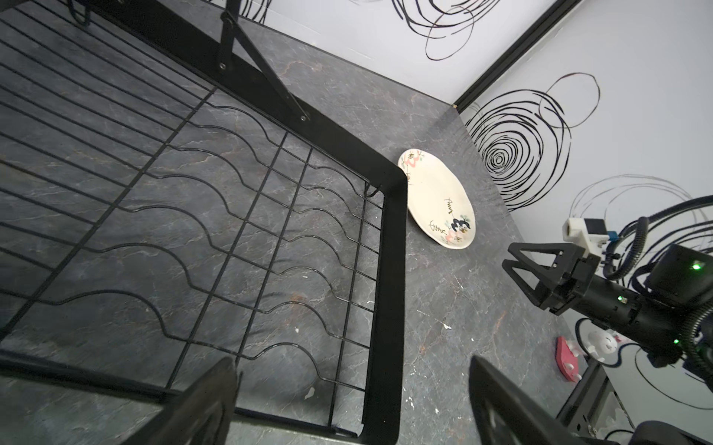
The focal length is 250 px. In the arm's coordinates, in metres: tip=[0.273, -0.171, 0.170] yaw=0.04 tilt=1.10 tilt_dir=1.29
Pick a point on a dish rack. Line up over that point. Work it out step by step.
Dish rack: at (204, 220)
Where the gripper would land: (251, 381)
Gap right in the image ≈ -0.069 m
Gap up in the image ≈ 0.127 m
Image right, in the arm's axes = (cos(yaw), sin(yaw)) = (cos(0.04), sin(0.04)) = (0.999, 0.040)
Image up, in the arm's axes = (-sin(yaw), cos(yaw)) = (-0.040, 0.999)
Move = gap right × image right + gap up × image up = -0.069 × (0.999, 0.040) + 0.127 × (-0.040, 0.999) = (-0.074, 0.124) m
New position = tip + move = (0.273, -0.171) + (-0.074, 0.124) = (0.199, -0.047) m
Length of the move = √((-0.074)² + 0.124²) = 0.144 m
Lined up before moving (within 0.02 m)? 0.144 ≥ 0.02, so no
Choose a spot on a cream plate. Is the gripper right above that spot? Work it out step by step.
Cream plate: at (439, 204)
Where the gripper would land: (251, 381)
Gap right in the image ≈ 0.293 m
Gap up in the image ≈ 0.274 m
Image right, in the arm's axes = (cos(yaw), sin(yaw)) = (cos(0.04), sin(0.04)) = (0.999, 0.040)
Image up, in the arm's axes = (-sin(yaw), cos(yaw)) = (-0.040, 0.999)
Move = gap right × image right + gap up × image up = 0.293 × (0.999, 0.040) + 0.274 × (-0.040, 0.999) = (0.282, 0.285) m
New position = tip + move = (0.273, -0.171) + (0.282, 0.285) = (0.555, 0.114) m
Length of the move = √(0.282² + 0.285²) = 0.401 m
Lined up (within 0.02 m)? 0.401 ≥ 0.02, so no
